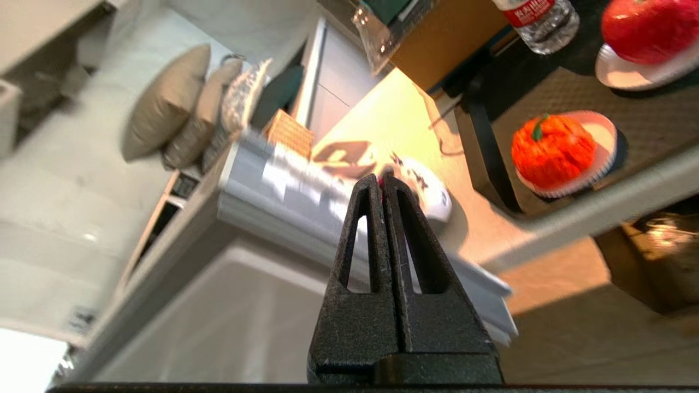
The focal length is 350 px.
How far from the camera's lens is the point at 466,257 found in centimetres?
45.8

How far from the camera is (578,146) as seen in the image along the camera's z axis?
1.160 ft

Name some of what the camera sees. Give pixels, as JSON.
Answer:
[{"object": "water bottle", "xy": [538, 21]}, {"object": "small white plate", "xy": [603, 140]}, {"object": "dark bench", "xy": [650, 119]}]
